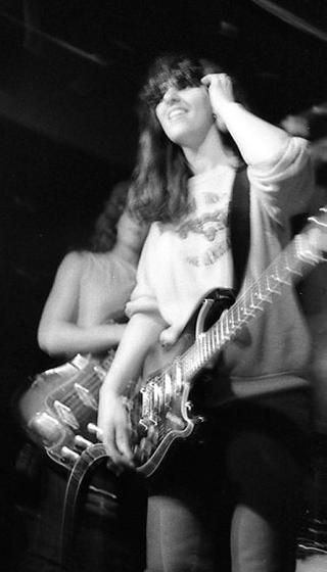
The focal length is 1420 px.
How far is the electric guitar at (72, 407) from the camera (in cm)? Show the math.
Edge pixels: (112, 350), (40, 449)
True size ≈ 34.0 cm
Apparent size = √((112 - 40)² + (449 - 350)²) = 122 px
Distance = focal length · true size / apparent size = 1420 · 34.0 / 122 = 395.7 cm
